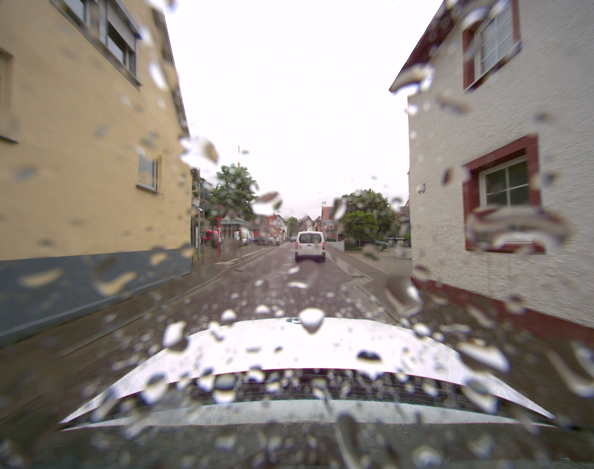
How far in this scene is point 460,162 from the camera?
169 inches

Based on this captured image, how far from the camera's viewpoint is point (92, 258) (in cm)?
433

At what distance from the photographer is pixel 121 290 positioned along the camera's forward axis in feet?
16.8

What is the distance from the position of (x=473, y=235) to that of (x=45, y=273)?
731cm

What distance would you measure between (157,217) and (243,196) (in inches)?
670

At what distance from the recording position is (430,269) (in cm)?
539

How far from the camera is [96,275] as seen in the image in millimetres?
4447

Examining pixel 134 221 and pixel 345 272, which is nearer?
pixel 134 221

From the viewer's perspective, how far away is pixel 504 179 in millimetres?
3642

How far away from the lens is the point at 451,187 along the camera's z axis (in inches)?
179

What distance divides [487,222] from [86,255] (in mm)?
7517

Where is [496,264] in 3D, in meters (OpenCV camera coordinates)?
(3.12, 0.50, 3.55)

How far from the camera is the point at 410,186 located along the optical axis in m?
6.22

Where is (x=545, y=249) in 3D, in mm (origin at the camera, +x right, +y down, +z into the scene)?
(3113, 204, 2836)

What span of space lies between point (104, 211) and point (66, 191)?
83 centimetres

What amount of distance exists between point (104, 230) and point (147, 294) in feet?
6.68

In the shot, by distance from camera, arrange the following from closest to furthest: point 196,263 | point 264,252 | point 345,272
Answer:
1. point 345,272
2. point 196,263
3. point 264,252

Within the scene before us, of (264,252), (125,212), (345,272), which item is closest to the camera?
(125,212)

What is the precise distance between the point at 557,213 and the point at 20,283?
7288 millimetres

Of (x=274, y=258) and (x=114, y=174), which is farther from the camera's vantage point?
(x=274, y=258)

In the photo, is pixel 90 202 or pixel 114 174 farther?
pixel 114 174

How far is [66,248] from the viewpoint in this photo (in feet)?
12.7

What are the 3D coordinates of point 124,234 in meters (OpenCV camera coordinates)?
(-4.14, 0.03, 5.21)
